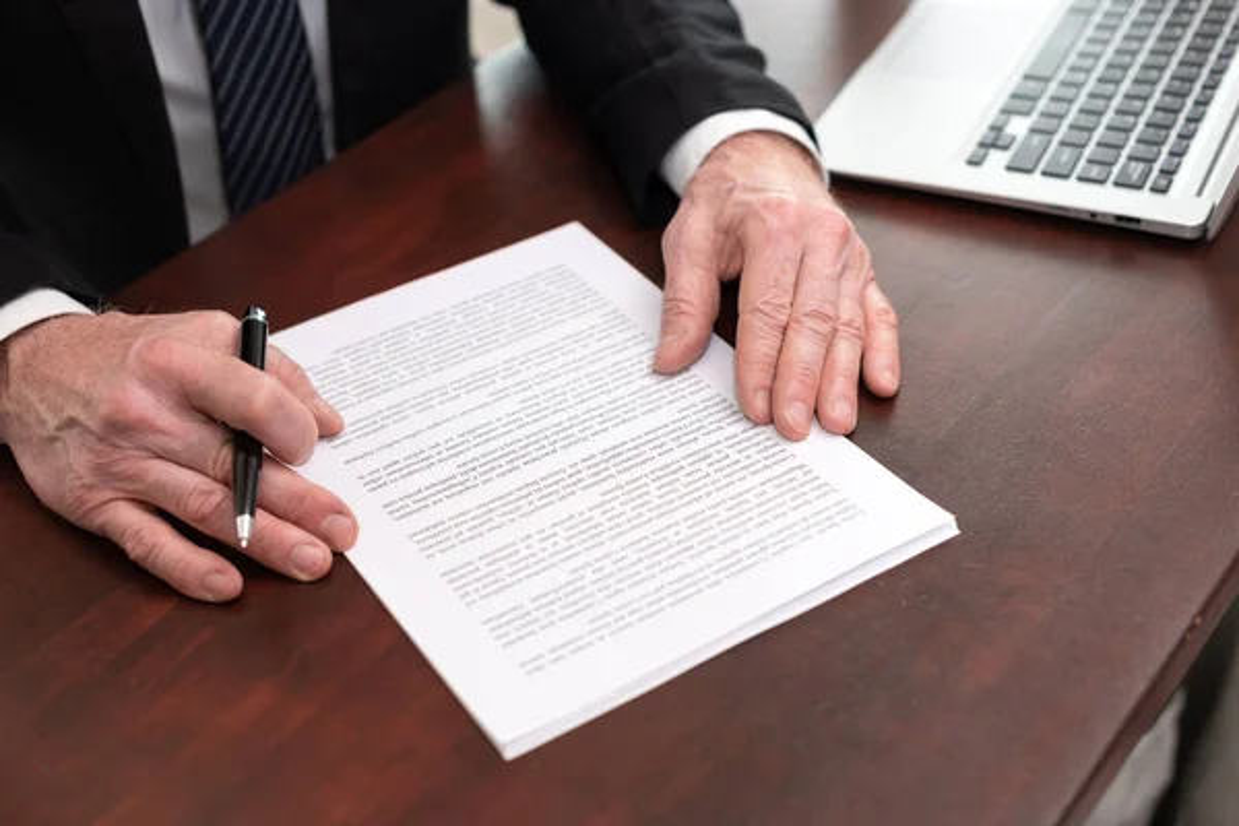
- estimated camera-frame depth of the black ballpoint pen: 83.4 centimetres.
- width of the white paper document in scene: 18.8 centimetres.
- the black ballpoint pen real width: 1.2 centimetres.
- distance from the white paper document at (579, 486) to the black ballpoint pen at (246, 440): 13.5 centimetres.
